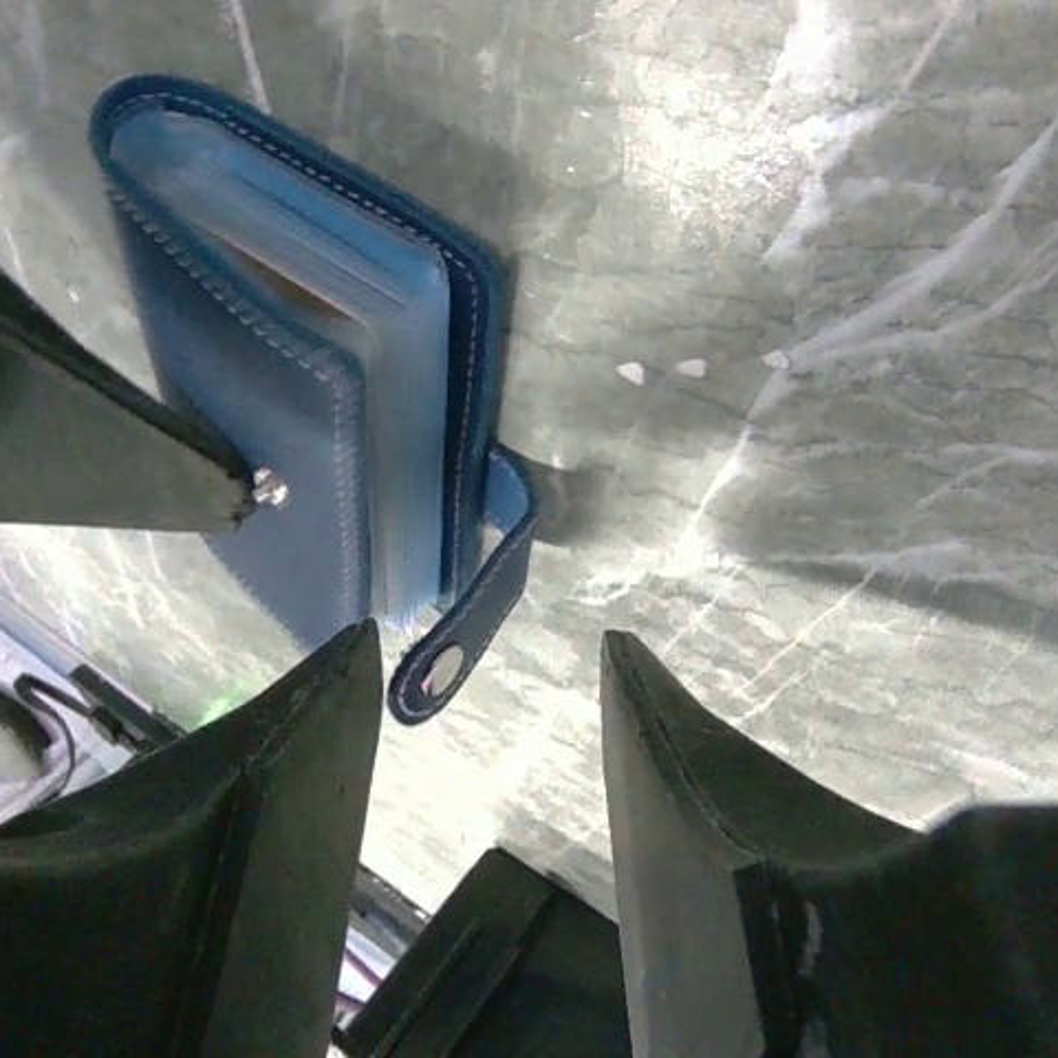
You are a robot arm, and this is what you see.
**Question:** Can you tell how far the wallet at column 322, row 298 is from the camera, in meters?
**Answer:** approx. 0.142 m

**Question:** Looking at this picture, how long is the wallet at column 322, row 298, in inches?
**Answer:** approx. 4.1 in

